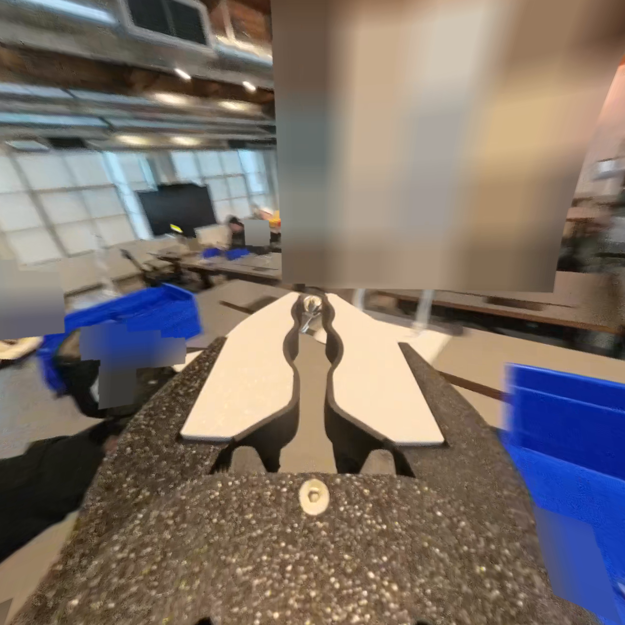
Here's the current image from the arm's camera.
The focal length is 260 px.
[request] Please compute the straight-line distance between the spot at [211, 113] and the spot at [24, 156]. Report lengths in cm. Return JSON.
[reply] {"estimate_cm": 338}
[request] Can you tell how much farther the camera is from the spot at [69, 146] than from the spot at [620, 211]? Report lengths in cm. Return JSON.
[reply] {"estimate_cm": 298}
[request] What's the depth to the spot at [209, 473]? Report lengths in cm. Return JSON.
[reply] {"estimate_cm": 6}
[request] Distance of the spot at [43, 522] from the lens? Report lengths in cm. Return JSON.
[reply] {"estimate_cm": 28}
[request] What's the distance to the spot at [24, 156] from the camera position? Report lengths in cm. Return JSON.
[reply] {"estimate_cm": 464}
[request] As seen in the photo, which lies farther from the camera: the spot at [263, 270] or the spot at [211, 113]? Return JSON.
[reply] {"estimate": "spot at [211, 113]"}
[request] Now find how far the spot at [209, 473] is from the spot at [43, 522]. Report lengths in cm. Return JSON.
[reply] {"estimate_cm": 40}
